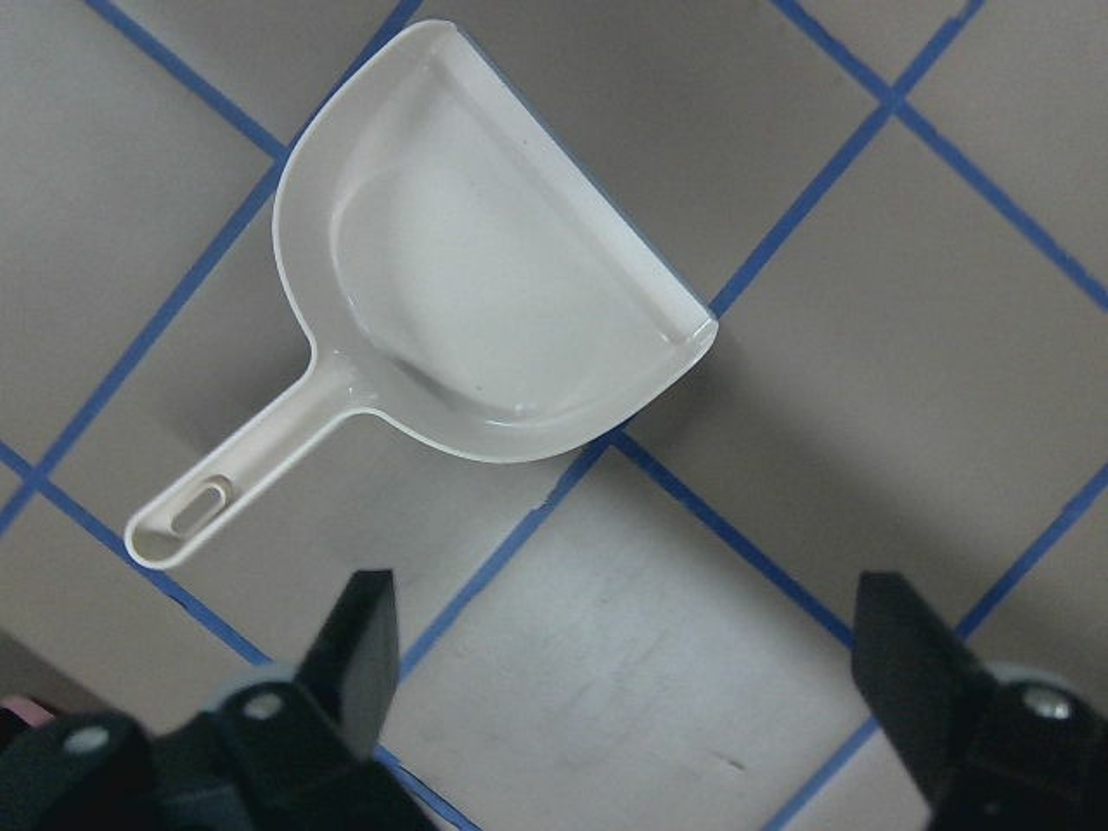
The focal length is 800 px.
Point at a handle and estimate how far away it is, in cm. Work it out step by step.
Pixel: (170, 527)
Endpoints: (134, 558), (352, 369)
Size in the image = √((352 − 134)² + (558 − 369)²) = 289 px
Real size ≈ 16.6 cm
Depth = focal length × real size ÷ size in the image = 800 × 16.6 ÷ 289 = 46.0 cm
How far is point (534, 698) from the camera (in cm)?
47.1
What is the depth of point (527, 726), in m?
0.47
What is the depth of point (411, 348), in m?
0.44
